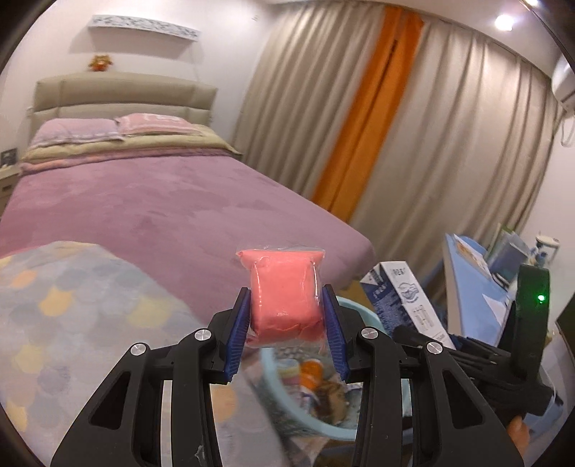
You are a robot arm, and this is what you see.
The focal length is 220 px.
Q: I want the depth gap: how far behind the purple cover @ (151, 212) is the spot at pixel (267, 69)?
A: 4.1ft
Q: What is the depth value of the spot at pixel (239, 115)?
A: 7.8ft
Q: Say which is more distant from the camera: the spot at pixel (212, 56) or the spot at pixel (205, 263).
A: the spot at pixel (212, 56)
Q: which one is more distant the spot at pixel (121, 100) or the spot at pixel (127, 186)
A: the spot at pixel (121, 100)
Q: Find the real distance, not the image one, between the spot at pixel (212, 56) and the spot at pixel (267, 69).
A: 2.2ft
